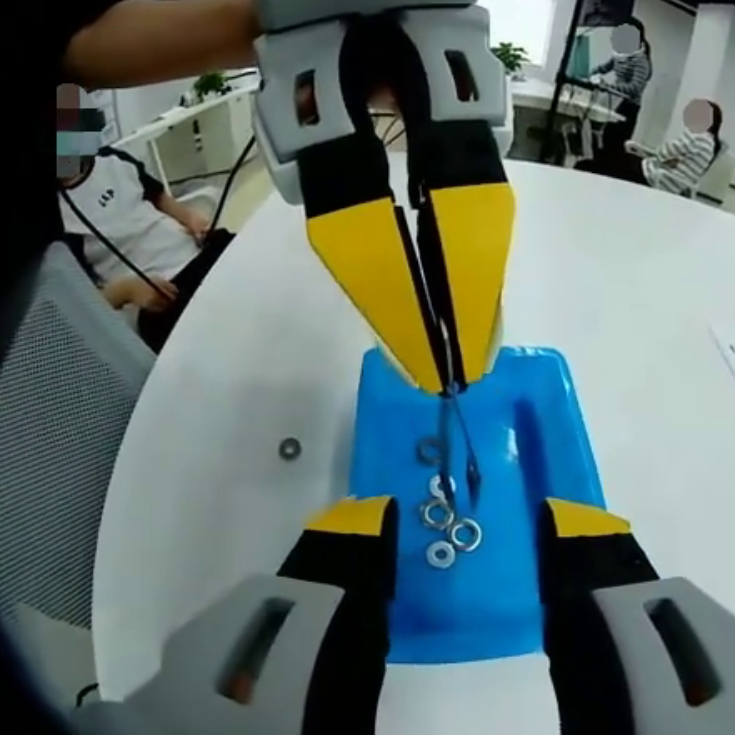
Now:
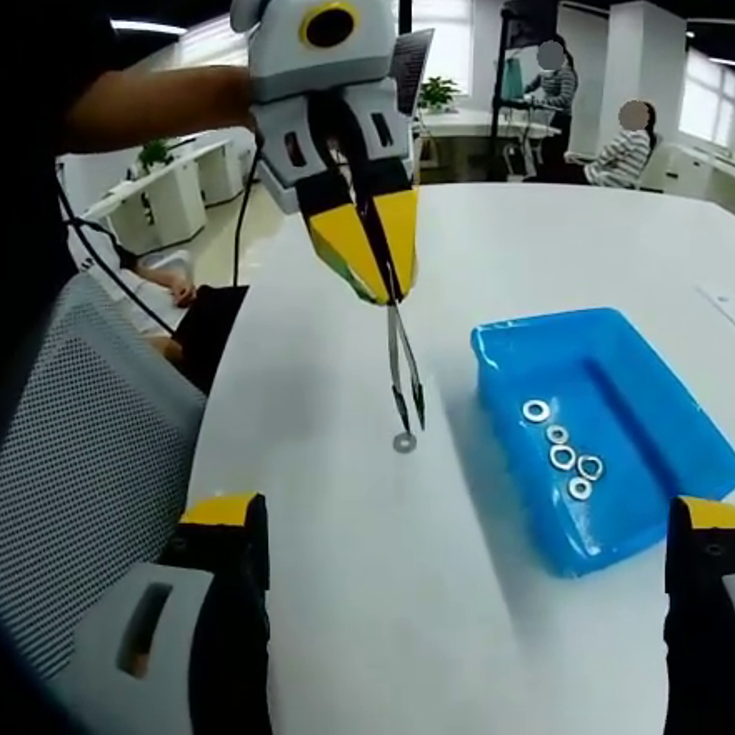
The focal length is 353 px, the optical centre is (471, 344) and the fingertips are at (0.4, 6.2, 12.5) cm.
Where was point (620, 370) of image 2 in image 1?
[549, 423]
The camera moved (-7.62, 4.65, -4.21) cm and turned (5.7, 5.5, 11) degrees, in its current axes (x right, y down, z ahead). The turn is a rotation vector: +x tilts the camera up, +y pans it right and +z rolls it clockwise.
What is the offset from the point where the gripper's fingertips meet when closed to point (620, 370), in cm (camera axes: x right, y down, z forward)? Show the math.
Match in image 1: (549, 423)
Lens distortion: too large to triangulate
Depth: about 25.9 cm
Right of the camera: about 11.7 cm
Down from the camera: about 2.1 cm
From the fingertips = (right, down, depth) - fingertips = (11.7, 2.1, 25.9) - (0.4, 6.2, 12.5) = (11.3, -4.1, 13.4) cm
Between the fingers? no
